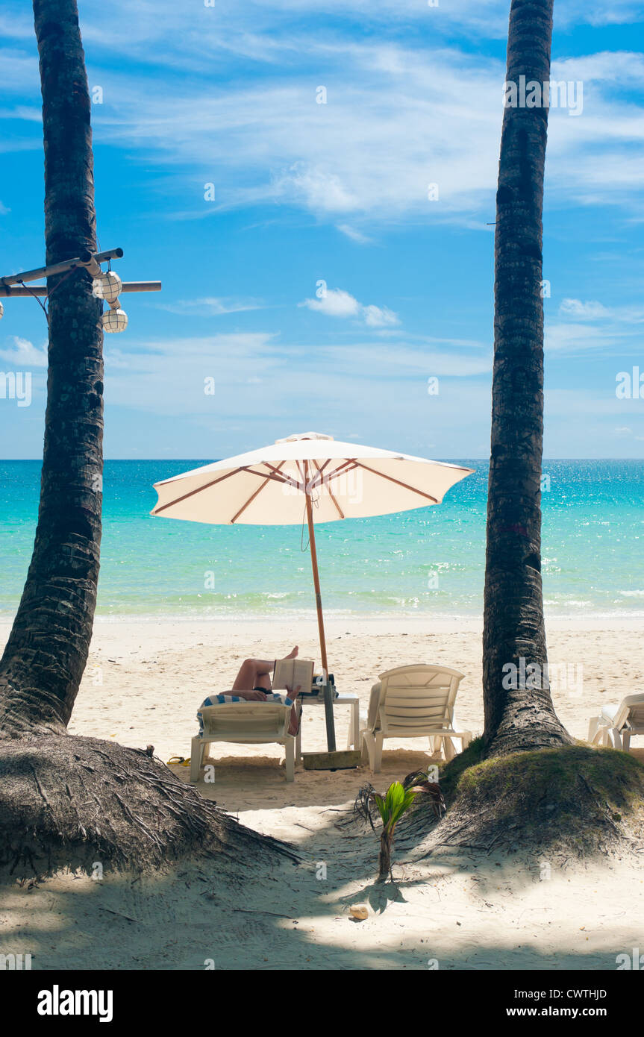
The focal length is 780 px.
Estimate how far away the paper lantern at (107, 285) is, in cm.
593.4
